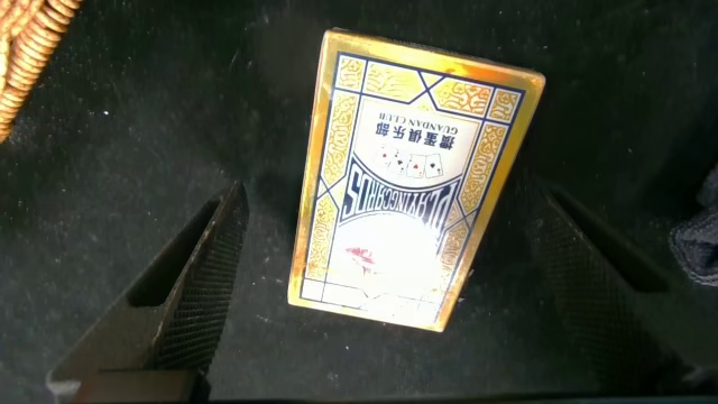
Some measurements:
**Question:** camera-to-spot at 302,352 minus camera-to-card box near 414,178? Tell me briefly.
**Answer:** The gap is 1.9 inches.

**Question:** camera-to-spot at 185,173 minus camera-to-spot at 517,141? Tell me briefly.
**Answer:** The gap is 0.9 inches.

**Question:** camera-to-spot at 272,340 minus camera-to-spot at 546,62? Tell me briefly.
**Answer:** The gap is 2.1 inches.

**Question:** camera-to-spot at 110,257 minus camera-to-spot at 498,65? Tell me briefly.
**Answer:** The gap is 1.9 inches.

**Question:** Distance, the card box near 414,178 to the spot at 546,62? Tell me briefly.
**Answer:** 2.1 inches or so.

